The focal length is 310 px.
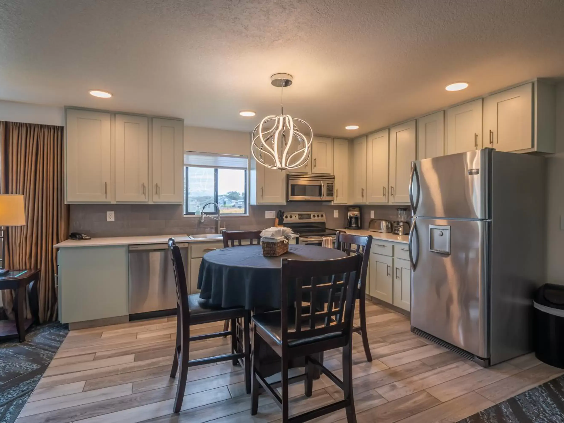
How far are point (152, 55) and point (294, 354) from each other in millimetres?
2137

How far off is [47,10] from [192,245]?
7.88 feet

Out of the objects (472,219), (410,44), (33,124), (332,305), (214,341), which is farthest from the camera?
(33,124)

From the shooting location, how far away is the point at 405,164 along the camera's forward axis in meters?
3.80

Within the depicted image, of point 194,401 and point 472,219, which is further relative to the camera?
point 472,219

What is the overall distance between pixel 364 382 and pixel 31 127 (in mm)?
4049

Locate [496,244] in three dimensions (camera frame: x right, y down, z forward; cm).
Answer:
(166, 25, 238)

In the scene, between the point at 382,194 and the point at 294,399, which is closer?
the point at 294,399

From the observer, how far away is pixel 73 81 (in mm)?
2699

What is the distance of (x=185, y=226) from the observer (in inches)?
163

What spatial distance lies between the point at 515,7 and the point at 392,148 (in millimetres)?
2426

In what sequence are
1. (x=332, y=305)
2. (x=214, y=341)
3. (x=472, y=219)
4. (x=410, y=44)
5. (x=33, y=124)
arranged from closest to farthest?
1. (x=332, y=305)
2. (x=410, y=44)
3. (x=472, y=219)
4. (x=214, y=341)
5. (x=33, y=124)

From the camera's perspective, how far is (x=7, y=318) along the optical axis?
3385 millimetres

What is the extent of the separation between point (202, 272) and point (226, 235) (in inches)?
29.8

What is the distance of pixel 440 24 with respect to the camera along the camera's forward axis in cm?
178

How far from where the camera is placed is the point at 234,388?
2.15 meters

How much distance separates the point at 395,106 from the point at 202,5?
2.28 meters

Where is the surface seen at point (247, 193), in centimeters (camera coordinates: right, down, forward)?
(-49, -26, 449)

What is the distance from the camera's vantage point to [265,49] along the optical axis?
6.86 feet

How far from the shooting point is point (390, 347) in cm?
275

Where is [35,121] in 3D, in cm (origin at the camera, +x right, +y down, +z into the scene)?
(-257, -94, 338)

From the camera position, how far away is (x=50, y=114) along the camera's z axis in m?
3.42

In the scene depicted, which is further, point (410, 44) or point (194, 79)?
point (194, 79)
